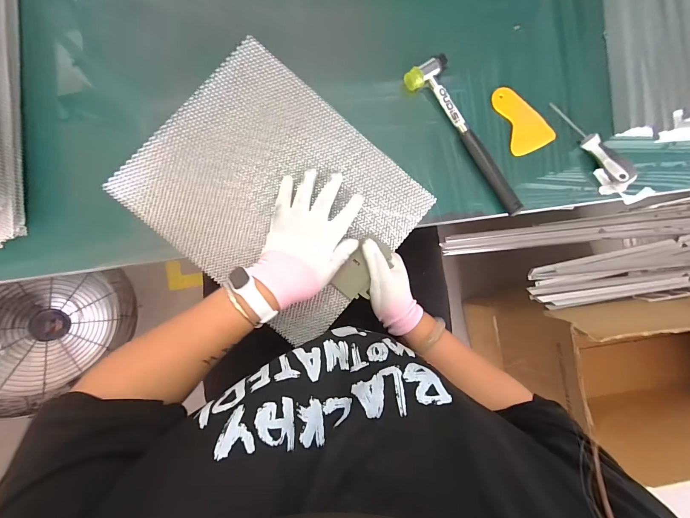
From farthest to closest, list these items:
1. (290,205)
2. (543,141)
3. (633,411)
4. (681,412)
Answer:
(633,411)
(681,412)
(543,141)
(290,205)

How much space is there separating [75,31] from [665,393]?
5.676ft

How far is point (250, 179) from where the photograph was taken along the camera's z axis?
16.87 inches

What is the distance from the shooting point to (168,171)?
1.343 ft

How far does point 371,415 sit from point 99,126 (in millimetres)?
821

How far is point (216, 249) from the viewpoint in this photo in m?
0.418

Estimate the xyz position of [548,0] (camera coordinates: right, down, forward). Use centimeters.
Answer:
(36.8, -46.7, 58.0)

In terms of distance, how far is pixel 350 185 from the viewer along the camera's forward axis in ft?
1.429

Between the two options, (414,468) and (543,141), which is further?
(543,141)

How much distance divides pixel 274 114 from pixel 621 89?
49.7 centimetres

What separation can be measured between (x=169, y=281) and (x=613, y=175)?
1.201 m

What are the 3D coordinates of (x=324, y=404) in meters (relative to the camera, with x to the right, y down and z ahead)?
(-0.018, 0.127, 0.281)

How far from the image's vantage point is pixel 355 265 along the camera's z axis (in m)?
0.429

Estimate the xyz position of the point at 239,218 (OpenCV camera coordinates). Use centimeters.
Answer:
(-14.1, -5.4, 42.8)

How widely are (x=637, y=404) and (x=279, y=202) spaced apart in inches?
43.54

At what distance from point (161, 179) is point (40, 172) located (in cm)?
42.2

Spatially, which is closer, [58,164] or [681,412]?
[58,164]

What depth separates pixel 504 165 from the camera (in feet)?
2.355

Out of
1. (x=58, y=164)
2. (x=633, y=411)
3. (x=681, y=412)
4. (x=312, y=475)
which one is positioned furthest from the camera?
(x=633, y=411)

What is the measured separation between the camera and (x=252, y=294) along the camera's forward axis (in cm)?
35.1

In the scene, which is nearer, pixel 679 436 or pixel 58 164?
pixel 58 164

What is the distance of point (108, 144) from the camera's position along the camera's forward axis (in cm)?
72.1

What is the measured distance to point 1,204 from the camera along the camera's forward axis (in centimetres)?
36.1
